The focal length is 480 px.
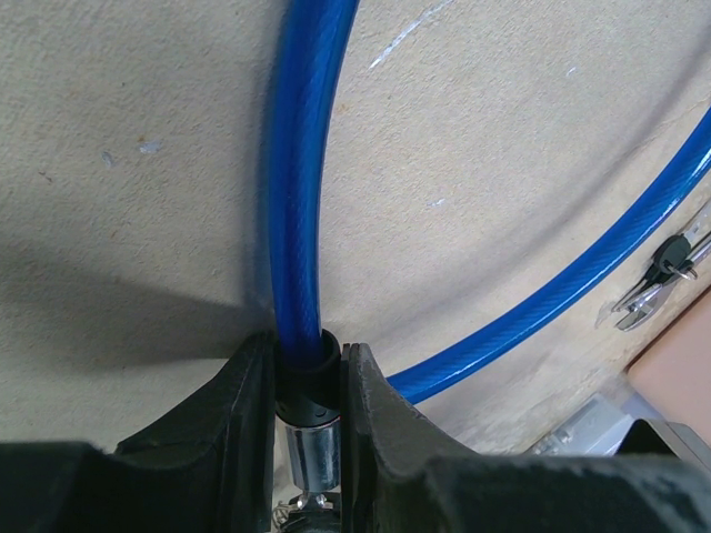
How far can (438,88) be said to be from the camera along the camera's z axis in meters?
0.125

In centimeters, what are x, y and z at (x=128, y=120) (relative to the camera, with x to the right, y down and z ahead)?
(-4.3, -2.7, 8.8)

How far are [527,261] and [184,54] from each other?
0.565 feet

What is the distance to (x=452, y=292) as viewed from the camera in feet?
0.641

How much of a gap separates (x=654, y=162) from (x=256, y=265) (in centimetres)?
19.8

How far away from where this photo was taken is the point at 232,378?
0.338ft

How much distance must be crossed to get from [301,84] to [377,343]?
0.116 m

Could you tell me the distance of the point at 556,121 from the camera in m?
0.163

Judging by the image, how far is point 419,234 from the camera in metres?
0.160

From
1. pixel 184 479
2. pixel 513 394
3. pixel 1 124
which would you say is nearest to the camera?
pixel 184 479

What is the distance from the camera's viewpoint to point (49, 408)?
4.65 inches

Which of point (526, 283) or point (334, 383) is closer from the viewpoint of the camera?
point (334, 383)

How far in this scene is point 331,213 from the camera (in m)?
0.132

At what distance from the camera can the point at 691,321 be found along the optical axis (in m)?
0.452

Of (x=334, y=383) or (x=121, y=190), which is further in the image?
(x=334, y=383)

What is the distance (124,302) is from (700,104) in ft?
0.803

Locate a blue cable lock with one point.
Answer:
(304, 167)

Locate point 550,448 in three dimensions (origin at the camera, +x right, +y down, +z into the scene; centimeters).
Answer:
(18.8, 17.5, 46.4)
